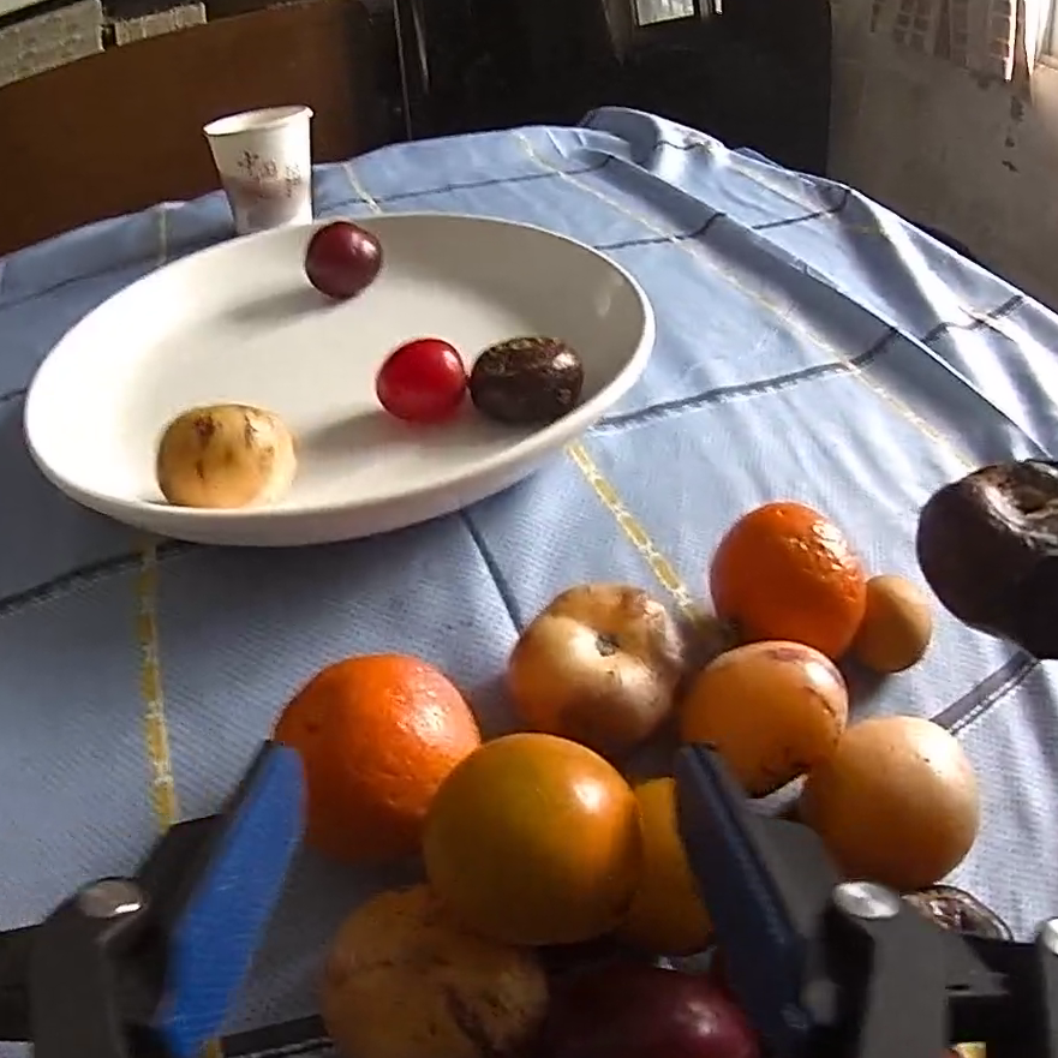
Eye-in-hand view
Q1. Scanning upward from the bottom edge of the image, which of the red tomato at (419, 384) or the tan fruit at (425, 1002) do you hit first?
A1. the tan fruit

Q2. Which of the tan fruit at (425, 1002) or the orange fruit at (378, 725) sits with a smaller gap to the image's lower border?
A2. the tan fruit

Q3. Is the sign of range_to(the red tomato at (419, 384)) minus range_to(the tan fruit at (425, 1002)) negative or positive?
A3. positive

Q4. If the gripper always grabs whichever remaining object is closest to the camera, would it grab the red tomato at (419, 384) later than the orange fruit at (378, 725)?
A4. yes

